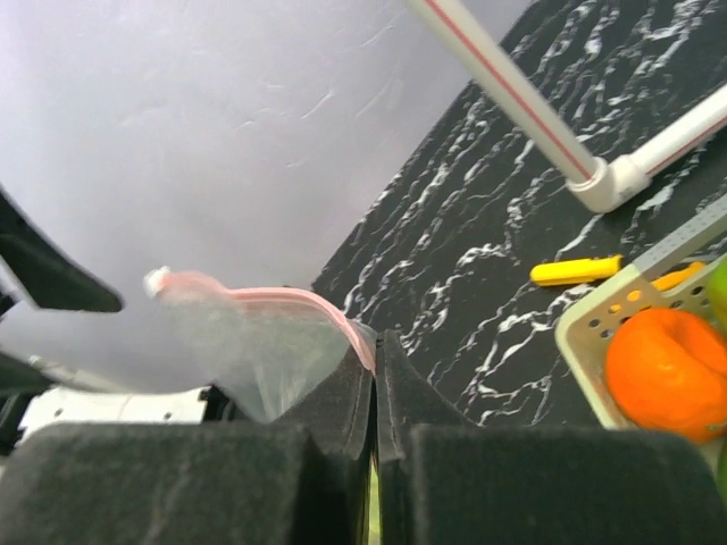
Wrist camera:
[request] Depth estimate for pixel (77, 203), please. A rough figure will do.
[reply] 67 centimeters.
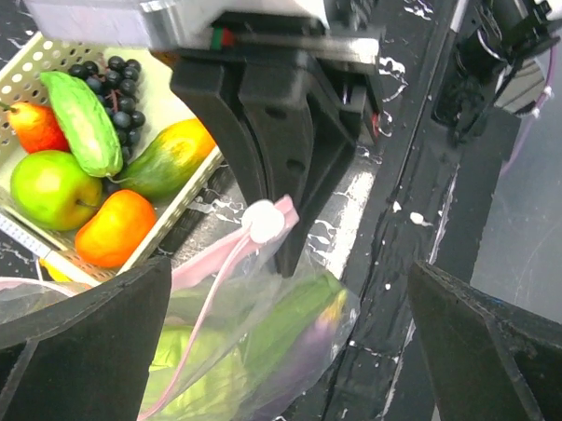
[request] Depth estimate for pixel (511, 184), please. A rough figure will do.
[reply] 50 centimeters.
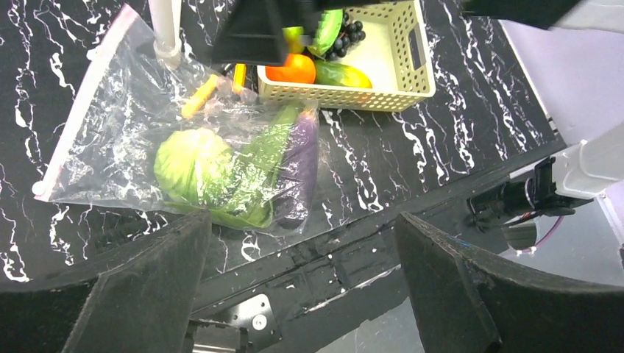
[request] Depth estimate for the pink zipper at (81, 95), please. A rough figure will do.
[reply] 39 centimeters.
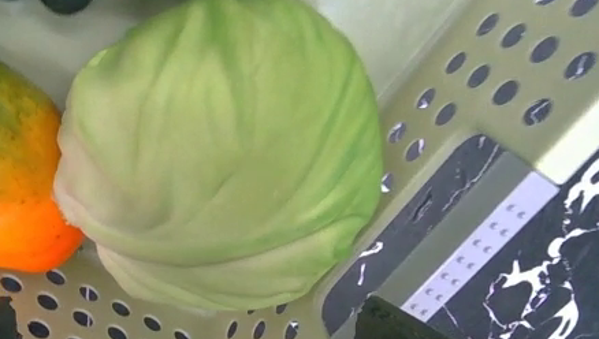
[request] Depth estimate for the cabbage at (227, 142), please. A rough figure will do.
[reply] 15 centimeters.
